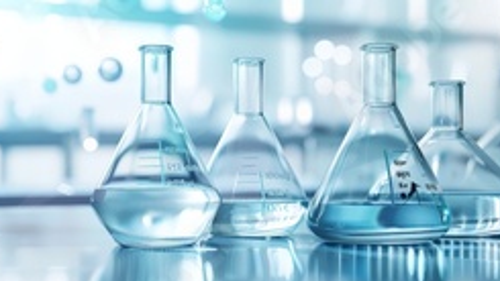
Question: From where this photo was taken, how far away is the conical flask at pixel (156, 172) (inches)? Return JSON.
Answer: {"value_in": 58.2}

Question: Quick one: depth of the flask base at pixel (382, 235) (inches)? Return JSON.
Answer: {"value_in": 58.0}

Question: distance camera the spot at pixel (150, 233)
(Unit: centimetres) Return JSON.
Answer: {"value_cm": 145.8}

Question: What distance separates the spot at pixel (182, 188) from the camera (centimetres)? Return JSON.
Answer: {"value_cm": 145.5}

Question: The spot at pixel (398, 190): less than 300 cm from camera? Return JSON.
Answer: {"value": true}

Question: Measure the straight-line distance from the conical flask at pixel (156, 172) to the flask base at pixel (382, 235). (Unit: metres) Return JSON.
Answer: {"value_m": 0.207}

